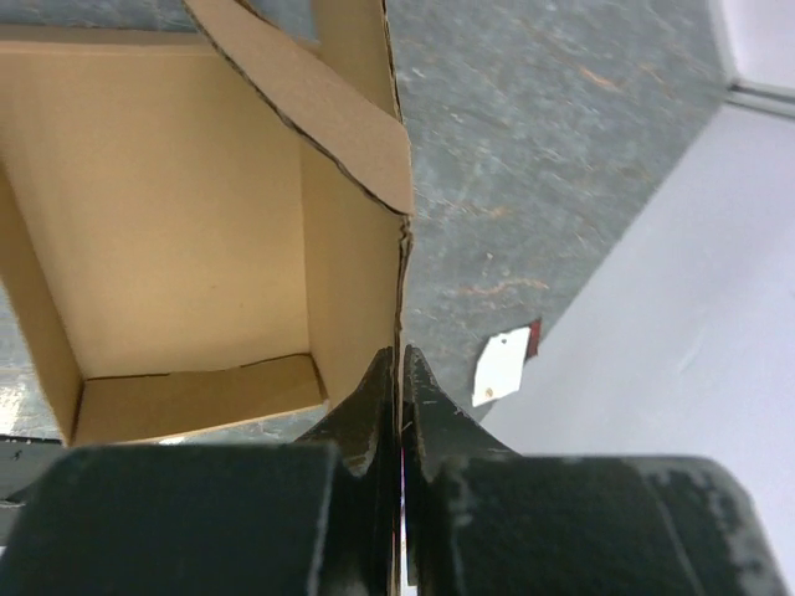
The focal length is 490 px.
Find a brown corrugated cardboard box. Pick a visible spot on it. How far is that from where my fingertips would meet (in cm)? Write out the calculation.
Where the fingertips would meet: at (397, 363), depth ≈ 14.9 cm
Brown corrugated cardboard box: at (205, 201), depth ≈ 33.6 cm
Ahead = object depth − fingertip depth = 33.6 − 14.9 = 18.7 cm
Right of the fingertips ≈ -13.6 cm
Down from the fingertips ≈ -8.7 cm
Distance = √(ahead² + right² + down²) = √(18.7² + (-13.6)² + (-8.7)²) = 24.7 cm
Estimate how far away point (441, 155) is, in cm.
46.1
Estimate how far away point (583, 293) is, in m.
0.748
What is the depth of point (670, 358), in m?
0.664
